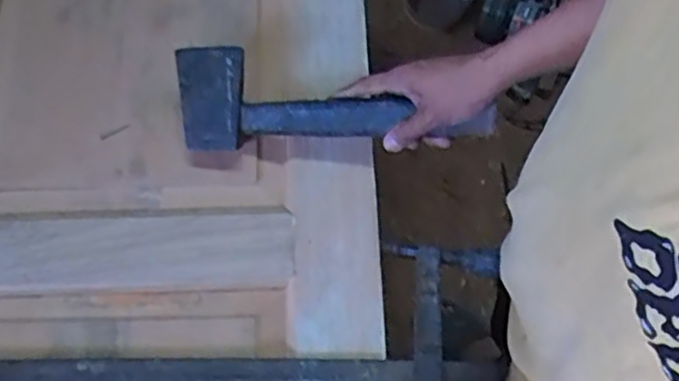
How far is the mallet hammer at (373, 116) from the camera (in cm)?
71.9
